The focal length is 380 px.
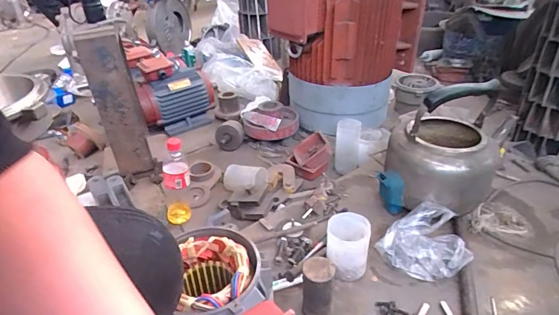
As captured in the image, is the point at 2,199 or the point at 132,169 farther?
the point at 132,169

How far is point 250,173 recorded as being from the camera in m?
1.03

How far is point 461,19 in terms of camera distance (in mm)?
1803

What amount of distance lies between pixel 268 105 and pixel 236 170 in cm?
29.8

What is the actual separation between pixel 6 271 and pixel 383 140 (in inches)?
40.83

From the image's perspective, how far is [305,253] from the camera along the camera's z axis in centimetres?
73.2

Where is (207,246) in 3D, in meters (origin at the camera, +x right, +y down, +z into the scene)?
(-0.113, 0.141, 0.589)

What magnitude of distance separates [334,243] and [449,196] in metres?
0.26

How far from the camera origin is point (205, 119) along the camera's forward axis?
1.37m

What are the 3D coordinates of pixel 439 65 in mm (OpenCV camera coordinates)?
(741, -423, 1764)

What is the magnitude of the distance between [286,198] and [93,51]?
60.2cm

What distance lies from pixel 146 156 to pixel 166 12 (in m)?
1.03

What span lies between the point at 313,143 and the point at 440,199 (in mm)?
467

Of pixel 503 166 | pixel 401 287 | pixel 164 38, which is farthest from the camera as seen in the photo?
pixel 164 38

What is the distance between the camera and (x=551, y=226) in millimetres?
797

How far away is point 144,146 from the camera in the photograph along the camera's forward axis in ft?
3.49

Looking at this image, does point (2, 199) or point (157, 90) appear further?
point (157, 90)

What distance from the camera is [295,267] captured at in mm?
686

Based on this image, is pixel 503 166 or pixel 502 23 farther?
pixel 502 23

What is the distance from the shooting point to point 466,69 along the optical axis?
1725 millimetres

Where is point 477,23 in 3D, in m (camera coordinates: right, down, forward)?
(0.912, -0.617, 1.759)

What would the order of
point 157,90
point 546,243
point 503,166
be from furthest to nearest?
point 157,90, point 503,166, point 546,243

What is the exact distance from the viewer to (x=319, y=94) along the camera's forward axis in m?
1.19
